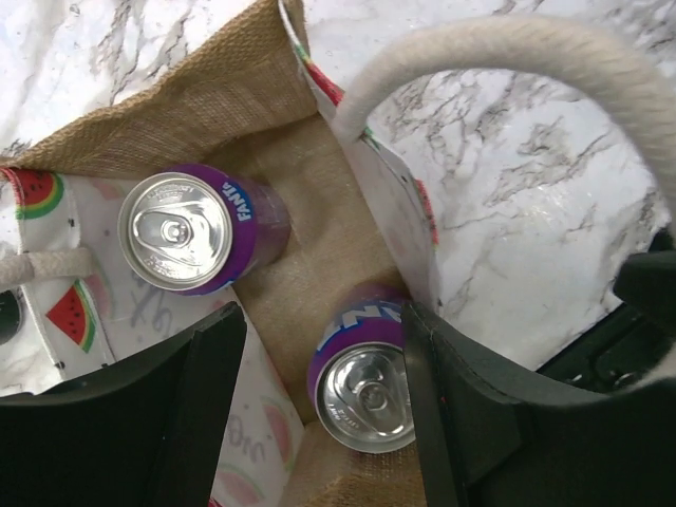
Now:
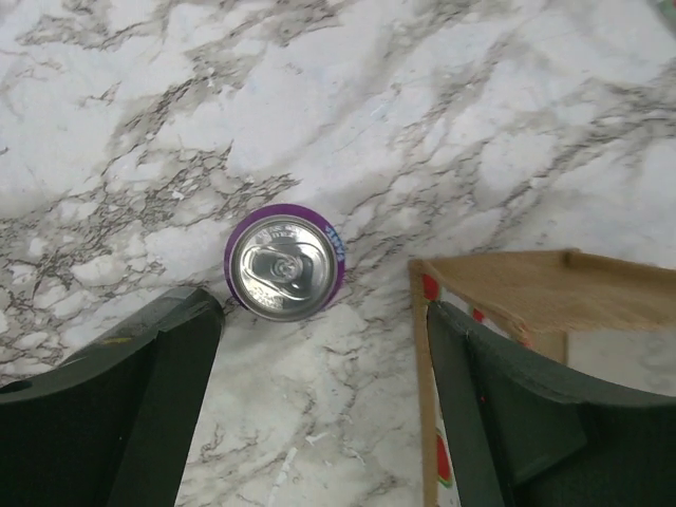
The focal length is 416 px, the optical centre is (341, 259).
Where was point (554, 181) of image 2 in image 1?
hidden
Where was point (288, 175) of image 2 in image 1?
[18, 141]
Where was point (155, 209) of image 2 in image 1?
out of view
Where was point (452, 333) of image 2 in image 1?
on the gripper
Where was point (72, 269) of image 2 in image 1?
out of view
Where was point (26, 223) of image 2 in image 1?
out of view
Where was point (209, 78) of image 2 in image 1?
out of view
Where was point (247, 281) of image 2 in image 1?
moved
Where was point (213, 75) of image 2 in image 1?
out of view
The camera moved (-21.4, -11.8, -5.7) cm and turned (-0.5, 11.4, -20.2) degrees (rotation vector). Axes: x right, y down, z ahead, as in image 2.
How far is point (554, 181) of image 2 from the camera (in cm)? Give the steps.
Match in image 1: hidden, so can't triangulate
Depth by eye ≈ 33.2 cm
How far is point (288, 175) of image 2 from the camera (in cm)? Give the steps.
Match in image 1: (18, 141)
Lens distortion: small
Without the rotation = (18, 141) rotated by (0.5, -11.4, 20.2) degrees = (-61, -27)
Shift in x = -61 - 288 = -349 px
Pixels from centre = -61 - 341 = -402 px
Depth = (focal length * move right - pixels from centre * move ahead) / shift = (416 * (-21.4) - (-402) * (-5.7)) / (-349) = (-8902.4 - 2291.4) / (-349) = -11193.8 / (-349) = 32.1 cm
